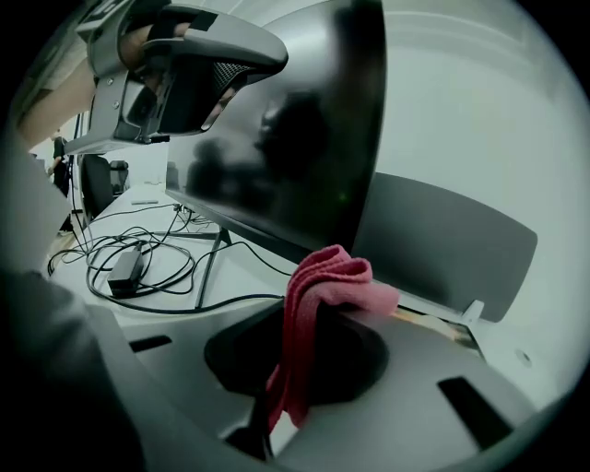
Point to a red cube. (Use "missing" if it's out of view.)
missing
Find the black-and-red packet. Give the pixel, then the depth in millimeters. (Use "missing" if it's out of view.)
missing
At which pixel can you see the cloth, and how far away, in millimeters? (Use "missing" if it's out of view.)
(x=317, y=295), 85mm
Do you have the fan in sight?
nope
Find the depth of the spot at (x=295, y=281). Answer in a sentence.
The z-distance from the camera to the spot at (x=295, y=281) is 96mm.
